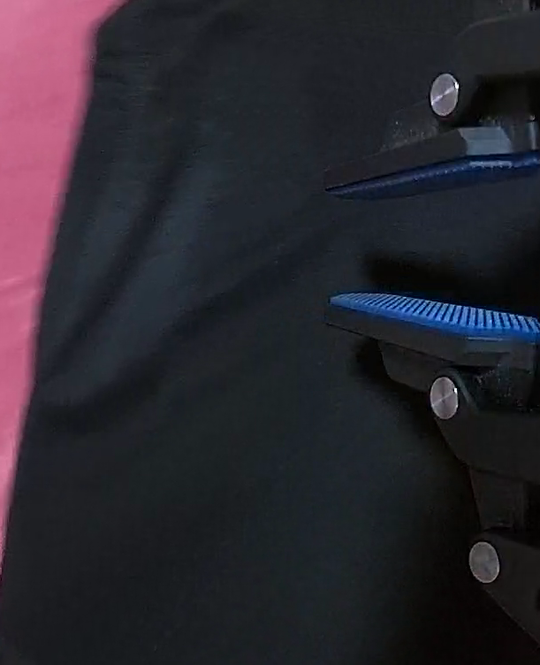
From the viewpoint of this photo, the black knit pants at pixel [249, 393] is 15.9cm away.
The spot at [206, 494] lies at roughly 15.4cm from the camera.
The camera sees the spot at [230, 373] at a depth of 16.2cm.
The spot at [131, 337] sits 17.9cm from the camera.
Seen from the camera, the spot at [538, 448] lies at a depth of 6.5cm.
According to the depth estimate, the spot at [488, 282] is 13.4cm from the camera.
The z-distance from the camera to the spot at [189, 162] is 19.2cm.
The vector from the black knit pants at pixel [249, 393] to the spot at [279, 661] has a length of 7.9cm.
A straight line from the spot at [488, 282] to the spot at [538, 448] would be 7.7cm long.
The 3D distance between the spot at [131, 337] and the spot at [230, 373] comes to 4.0cm.
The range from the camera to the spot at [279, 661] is 12.9cm.
